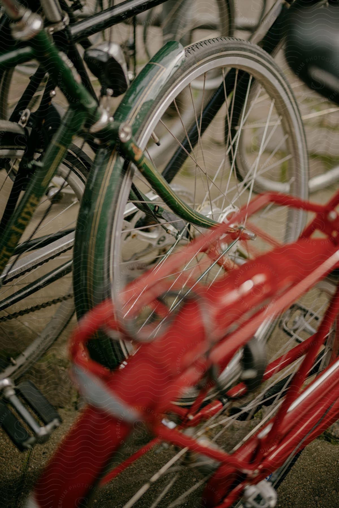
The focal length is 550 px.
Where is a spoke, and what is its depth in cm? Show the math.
Position in the image: (260, 155)
Endpoints: (244, 222), (273, 99)
Size in pixels = sqrt((273 - 244)**2 + (222 - 99)**2) = 126 px
Real size ~ 25.9 cm
Depth = focal length * real size / size in pixels = 550 * 25.9 / 126 = 113.1 cm
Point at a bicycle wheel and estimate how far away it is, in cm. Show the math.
Position in the image: (199, 173)
Endpoints: (80, 313), (278, 69)
Size in pixels = sqrt((278 - 80)**2 + (313 - 69)**2) = 314 px
Real size ~ 63.0 cm
Depth = focal length * real size / size in pixels = 550 * 63.0 / 314 = 110.4 cm
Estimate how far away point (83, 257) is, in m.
0.816
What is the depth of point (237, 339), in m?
0.743
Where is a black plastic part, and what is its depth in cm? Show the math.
Position in the image: (106, 70)
Endpoints: (88, 48), (124, 92)
Size in pixels = sqrt((124 - 88)**2 + (92 - 48)**2) = 57 px
Real size ~ 8.7 cm
Depth = focal length * real size / size in pixels = 550 * 8.7 / 57 = 83.9 cm
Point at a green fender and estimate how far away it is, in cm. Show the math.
Position in the image: (109, 193)
Endpoints: (91, 353), (167, 43)
Size in pixels = sqrt((167 - 91)**2 + (353 - 43)**2) = 319 px
Real size ~ 47.0 cm
Depth = focal length * real size / size in pixels = 550 * 47.0 / 319 = 81.0 cm
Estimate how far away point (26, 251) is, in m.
0.974
